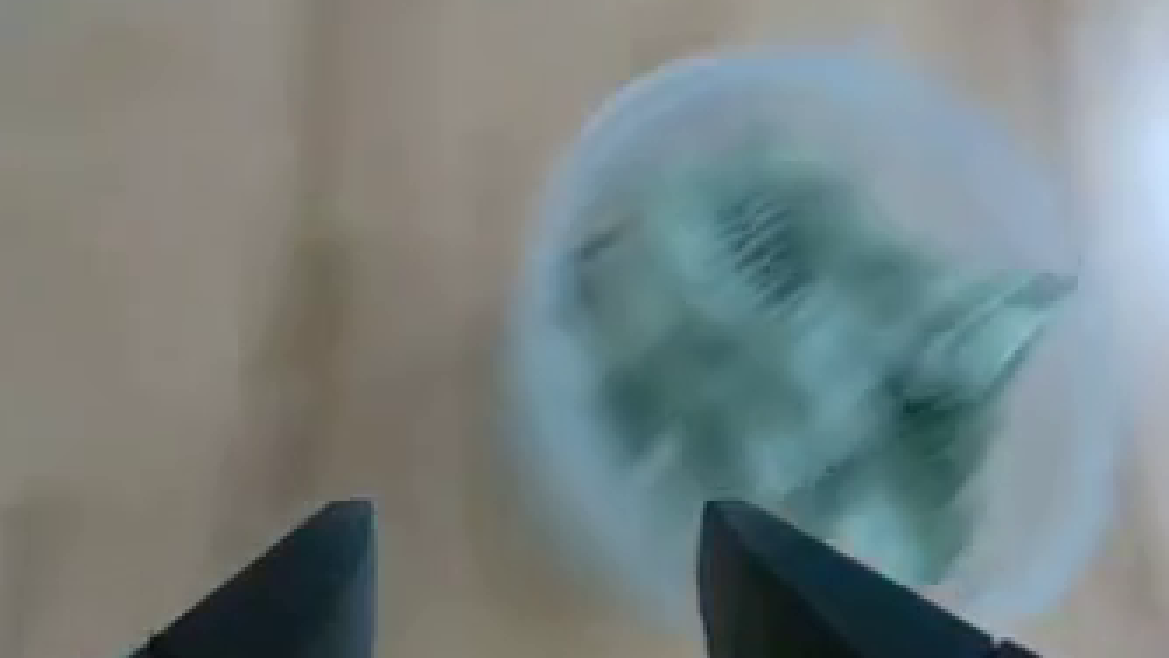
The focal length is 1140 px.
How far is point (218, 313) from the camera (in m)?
0.251
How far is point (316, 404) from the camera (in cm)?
25.0
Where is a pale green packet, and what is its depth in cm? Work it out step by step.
Location: (806, 355)
Opposite edges: (576, 264), (992, 430)
Span in pixels = sqrt((992 - 576)**2 + (430 - 264)**2) = 448 px
True span ~ 7.4 cm
Depth = focal length * true span / span in pixels = 1140 * 7.4 / 448 = 18.8 cm
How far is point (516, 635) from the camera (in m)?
0.243
